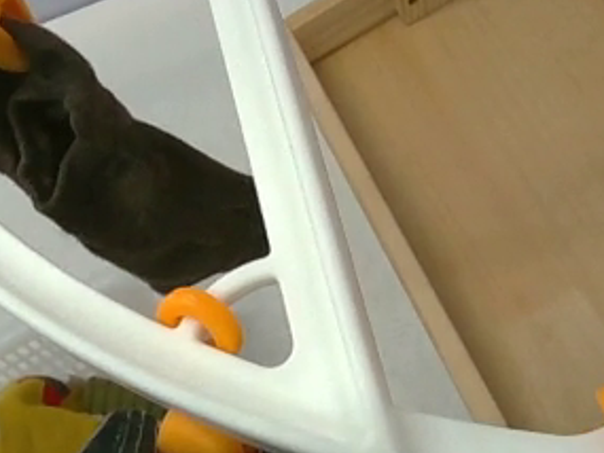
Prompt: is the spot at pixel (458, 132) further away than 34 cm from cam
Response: Yes

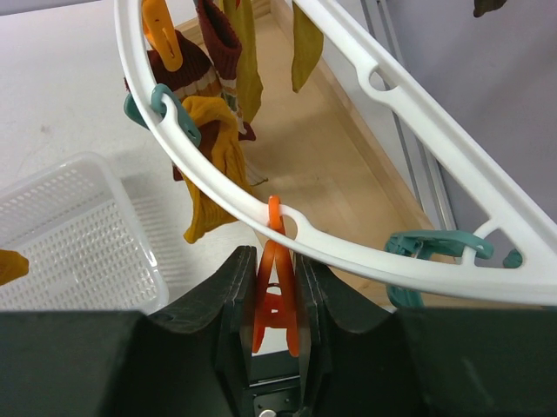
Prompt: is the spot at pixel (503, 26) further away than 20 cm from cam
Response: Yes

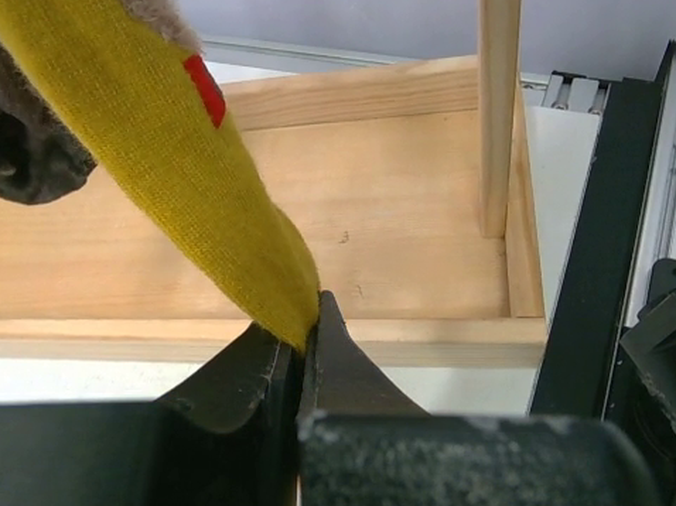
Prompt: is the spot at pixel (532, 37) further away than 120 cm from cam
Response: No

